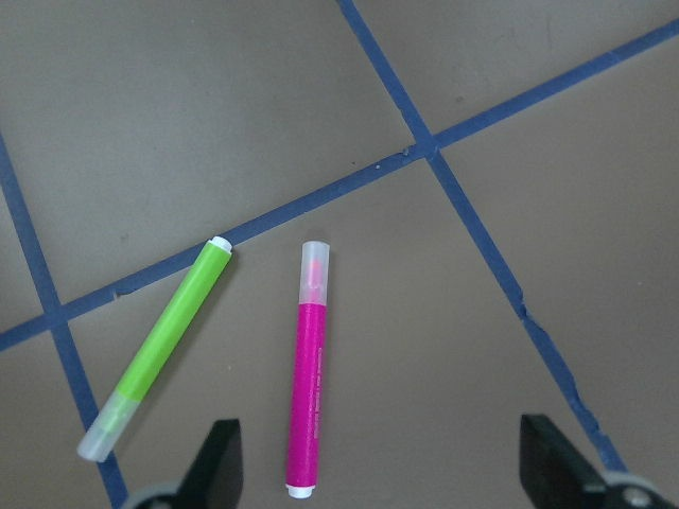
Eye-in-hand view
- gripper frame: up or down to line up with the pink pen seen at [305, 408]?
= down
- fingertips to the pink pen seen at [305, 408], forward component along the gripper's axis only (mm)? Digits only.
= 96
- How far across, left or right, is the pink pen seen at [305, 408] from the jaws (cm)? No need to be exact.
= left 3
